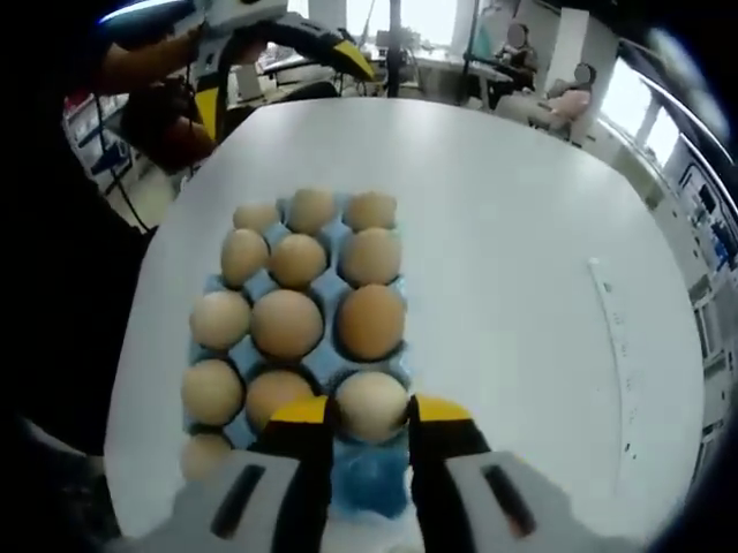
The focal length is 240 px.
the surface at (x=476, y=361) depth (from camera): 159mm
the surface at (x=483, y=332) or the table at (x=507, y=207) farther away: the table at (x=507, y=207)
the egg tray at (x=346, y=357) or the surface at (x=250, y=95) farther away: the surface at (x=250, y=95)
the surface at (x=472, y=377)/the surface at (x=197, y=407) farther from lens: the surface at (x=472, y=377)
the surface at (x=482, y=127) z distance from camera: 379mm
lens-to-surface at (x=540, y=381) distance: 148mm
